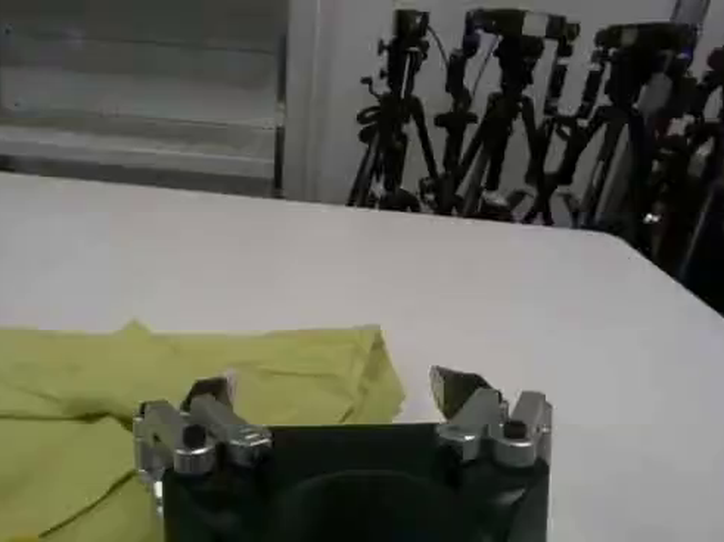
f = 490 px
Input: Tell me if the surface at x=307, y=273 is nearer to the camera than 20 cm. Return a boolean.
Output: False
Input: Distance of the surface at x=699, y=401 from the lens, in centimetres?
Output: It's 34.6 cm away.
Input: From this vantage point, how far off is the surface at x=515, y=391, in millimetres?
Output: Roughly 332 mm from the viewpoint.
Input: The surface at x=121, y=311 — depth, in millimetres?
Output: Around 360 mm.
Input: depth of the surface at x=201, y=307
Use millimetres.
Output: Maybe 380 mm.
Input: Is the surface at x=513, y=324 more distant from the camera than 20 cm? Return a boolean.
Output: True
